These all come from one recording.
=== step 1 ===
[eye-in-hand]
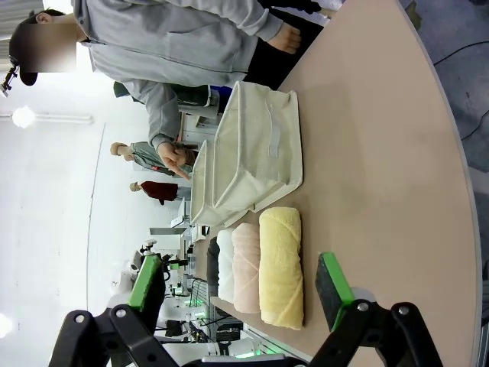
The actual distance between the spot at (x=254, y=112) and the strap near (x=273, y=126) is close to 4.6 centimetres.
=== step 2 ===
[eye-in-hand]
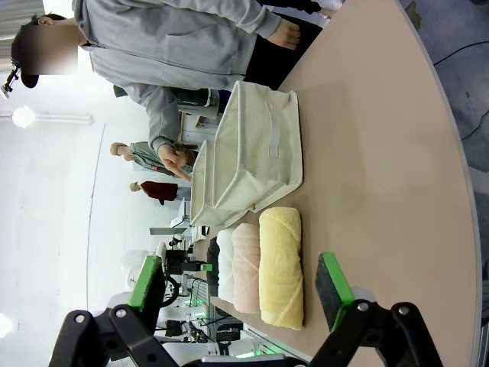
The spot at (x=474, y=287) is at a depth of 18.5 centimetres.
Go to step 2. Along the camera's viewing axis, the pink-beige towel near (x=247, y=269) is 63.1 centimetres out.
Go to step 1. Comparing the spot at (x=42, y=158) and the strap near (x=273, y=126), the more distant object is the spot at (x=42, y=158).
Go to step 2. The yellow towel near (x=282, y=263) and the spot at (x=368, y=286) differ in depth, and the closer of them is the spot at (x=368, y=286).
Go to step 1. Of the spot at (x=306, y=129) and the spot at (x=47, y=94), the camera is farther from the spot at (x=47, y=94).
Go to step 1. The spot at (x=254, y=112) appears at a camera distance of 52.5 centimetres.
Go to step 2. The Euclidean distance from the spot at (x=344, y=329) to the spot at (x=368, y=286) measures 29.6 centimetres.
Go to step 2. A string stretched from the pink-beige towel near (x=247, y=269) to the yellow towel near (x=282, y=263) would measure 18.3 centimetres.
